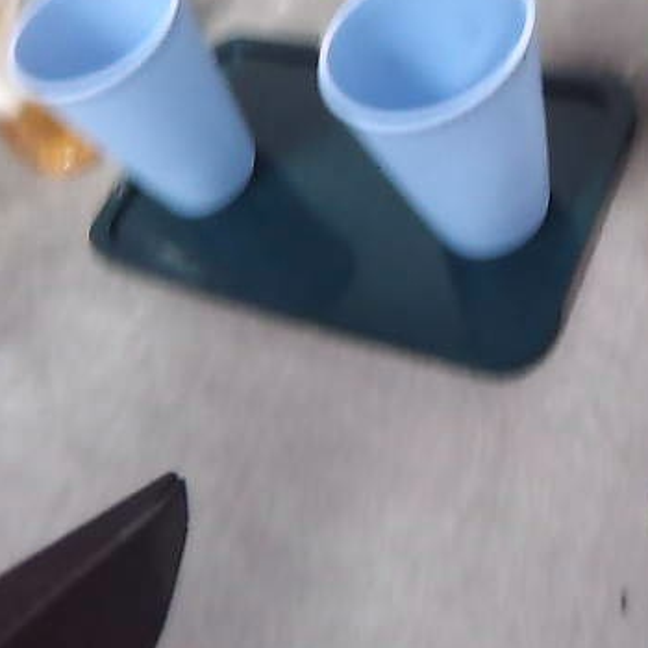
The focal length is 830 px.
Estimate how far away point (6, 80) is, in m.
0.434
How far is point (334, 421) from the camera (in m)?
0.368
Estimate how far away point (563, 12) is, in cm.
44.6
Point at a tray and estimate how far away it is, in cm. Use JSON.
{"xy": [319, 245], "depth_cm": 41.5}
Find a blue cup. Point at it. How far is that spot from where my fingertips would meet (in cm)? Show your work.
Where the fingertips would meet: pixel (428, 497), depth ≈ 12.3 cm
Blue cup: pixel (108, 45), depth ≈ 41.5 cm
Ahead = object depth − fingertip depth = 41.5 − 12.3 = 29.2 cm
Right of the fingertips ≈ -15.6 cm
Down from the fingertips ≈ -15.5 cm
Total distance = √(ahead² + right² + down²) = √(29.2² + (-15.6)² + (-15.5)²) = 36.6 cm
